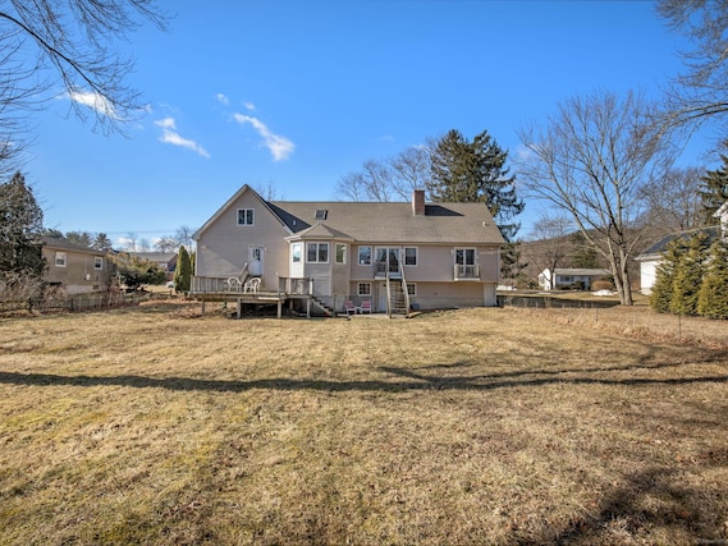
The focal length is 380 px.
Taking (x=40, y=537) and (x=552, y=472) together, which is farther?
(x=552, y=472)

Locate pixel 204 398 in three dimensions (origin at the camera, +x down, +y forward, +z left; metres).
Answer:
(1.97, 5.90, 2.53)

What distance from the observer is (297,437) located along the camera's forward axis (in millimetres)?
4503

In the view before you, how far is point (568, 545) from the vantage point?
9.22ft

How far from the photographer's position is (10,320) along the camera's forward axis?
50.0 ft

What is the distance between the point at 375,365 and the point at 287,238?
1440cm

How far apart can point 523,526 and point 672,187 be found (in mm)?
41662

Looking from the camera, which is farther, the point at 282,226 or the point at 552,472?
the point at 282,226

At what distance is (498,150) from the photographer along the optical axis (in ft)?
121

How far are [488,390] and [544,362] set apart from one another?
107 inches

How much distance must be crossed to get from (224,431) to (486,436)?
3.21 metres

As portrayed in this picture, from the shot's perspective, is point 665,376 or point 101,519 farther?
point 665,376

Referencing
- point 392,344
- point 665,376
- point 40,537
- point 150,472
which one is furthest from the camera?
point 392,344

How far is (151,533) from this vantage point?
2.79 metres

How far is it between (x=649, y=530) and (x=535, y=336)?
921 cm

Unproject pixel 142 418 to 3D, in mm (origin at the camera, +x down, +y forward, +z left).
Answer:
(1957, 5008, 2981)

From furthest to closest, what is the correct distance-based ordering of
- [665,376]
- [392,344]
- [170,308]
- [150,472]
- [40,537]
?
1. [170,308]
2. [392,344]
3. [665,376]
4. [150,472]
5. [40,537]

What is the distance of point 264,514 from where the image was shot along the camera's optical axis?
10.0ft

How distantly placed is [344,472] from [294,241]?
18.2 m

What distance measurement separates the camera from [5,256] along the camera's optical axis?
22067 mm

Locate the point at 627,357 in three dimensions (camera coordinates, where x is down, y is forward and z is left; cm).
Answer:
(192, 882, -599)

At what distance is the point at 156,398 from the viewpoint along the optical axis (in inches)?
230

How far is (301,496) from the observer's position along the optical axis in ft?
10.9
